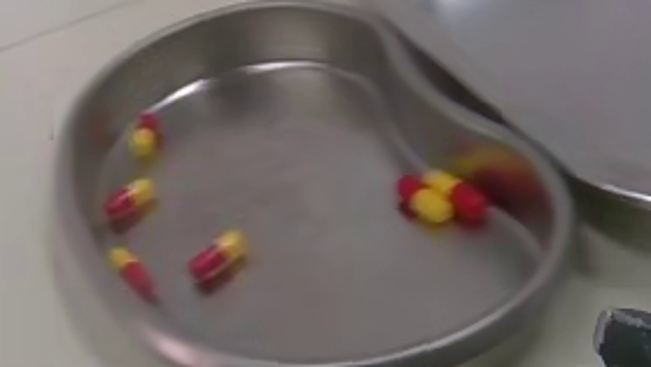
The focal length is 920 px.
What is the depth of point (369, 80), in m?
0.284
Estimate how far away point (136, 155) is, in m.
0.283
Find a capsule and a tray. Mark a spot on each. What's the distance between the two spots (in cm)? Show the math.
Capsule: at (227, 253), depth ≈ 23.6 cm
Tray: at (360, 312), depth ≈ 22.3 cm
Offset across the image ≈ 3.5 cm
Depth offset = 23.6 − 22.3 = 1.3 cm
Straight-line distance = √(offset across the image² + depth offset²) = √(3.5² + 1.3²) = 3.7 cm
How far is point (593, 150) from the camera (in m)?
0.210
